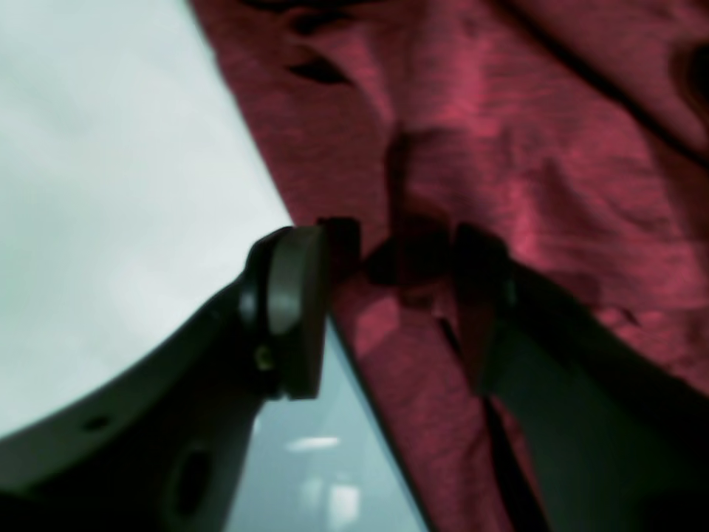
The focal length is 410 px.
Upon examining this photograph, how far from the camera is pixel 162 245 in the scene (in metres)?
0.139

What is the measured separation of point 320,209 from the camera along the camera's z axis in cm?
12.8

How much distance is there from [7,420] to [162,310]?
2.49 inches

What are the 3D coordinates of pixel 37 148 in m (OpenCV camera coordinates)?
(-0.105, -0.039, 0.143)

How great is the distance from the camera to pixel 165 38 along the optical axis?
0.462ft

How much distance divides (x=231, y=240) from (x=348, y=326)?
4.9 centimetres

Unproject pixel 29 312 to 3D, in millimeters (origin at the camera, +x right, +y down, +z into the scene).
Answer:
(-107, 16, 142)

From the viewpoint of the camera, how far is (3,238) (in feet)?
0.468

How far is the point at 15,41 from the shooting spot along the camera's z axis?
0.144m

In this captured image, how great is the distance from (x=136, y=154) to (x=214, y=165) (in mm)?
26

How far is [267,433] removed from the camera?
0.448 ft

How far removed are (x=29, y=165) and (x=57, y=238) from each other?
0.026 m

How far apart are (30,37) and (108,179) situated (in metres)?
0.056

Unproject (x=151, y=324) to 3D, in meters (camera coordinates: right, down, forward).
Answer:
(-0.067, 0.019, 0.139)

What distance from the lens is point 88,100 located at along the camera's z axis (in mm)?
142

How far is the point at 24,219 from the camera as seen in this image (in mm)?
142

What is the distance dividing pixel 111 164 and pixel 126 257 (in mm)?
32

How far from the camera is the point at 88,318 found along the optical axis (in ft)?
0.460
